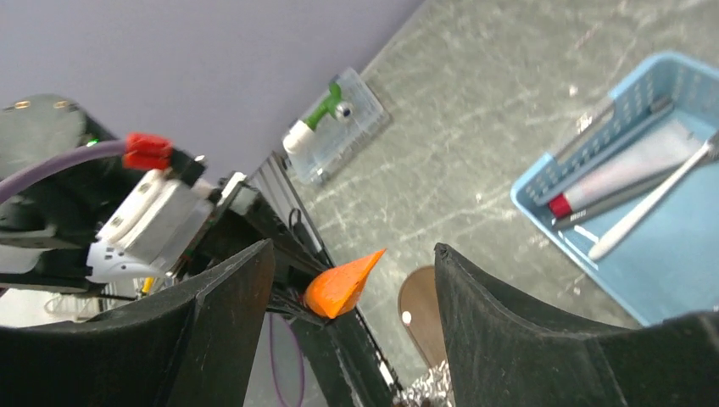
to reach the tray at (x=657, y=273) do the jaws go right? yes
In this wrist-cam shot, is the white tube at (x=665, y=148) on the left or the right side of the fingers? right
Moving forward 9 cm along where it's aimed, does the hand stay short of the white tube at (x=665, y=148)? yes
Check whether the white toothbrush sits less than 75 cm away from the jaw tips. yes
